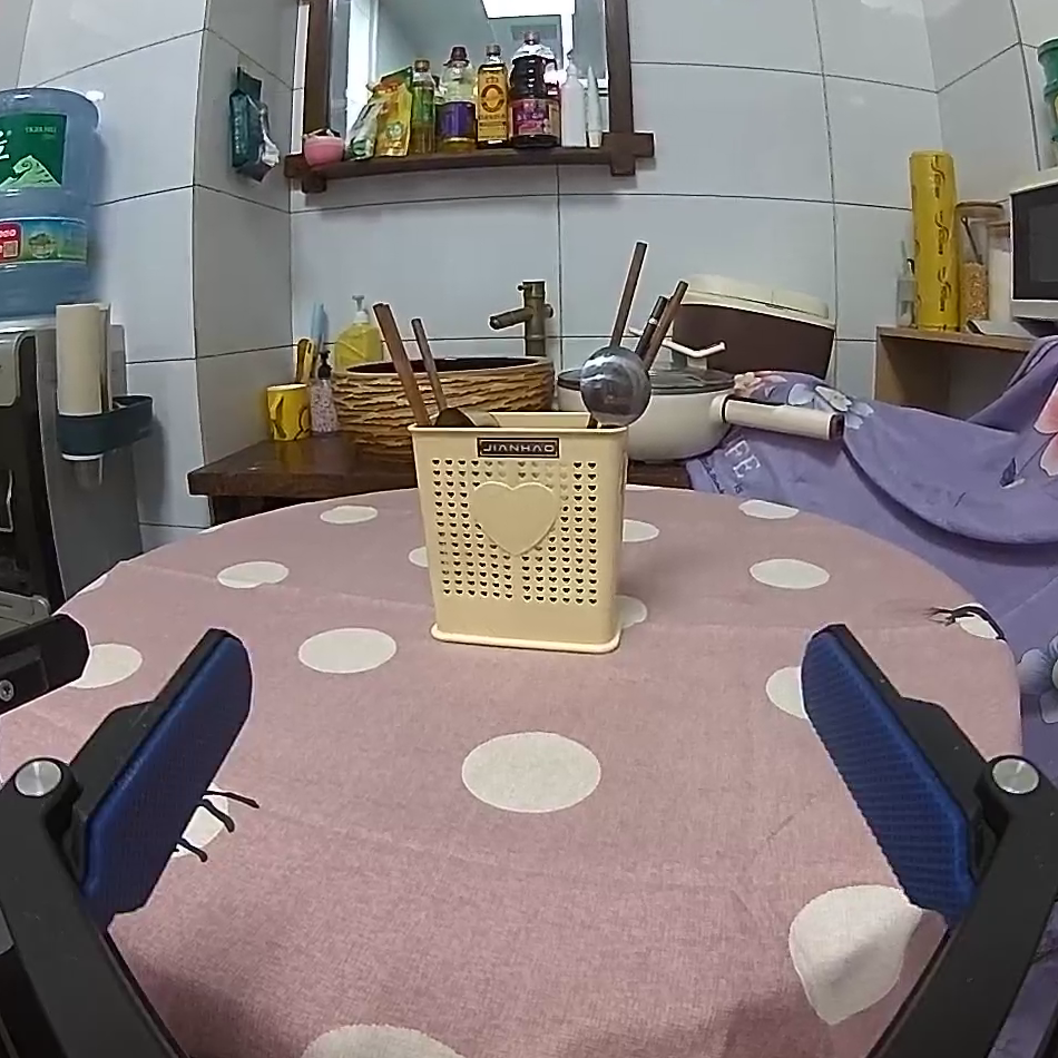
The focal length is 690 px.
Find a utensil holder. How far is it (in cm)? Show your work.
Location: (521, 503)
Endpoints: (425, 532), (621, 532)
Size in pixels = 621 − 425 = 196 px
Physical size ≈ 13.2 cm
Depth = focal length × physical size / size in pixels = 690 × 13.2 / 196 = 46.5 cm
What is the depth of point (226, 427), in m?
1.170
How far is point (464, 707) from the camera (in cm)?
38.4
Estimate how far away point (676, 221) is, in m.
1.350
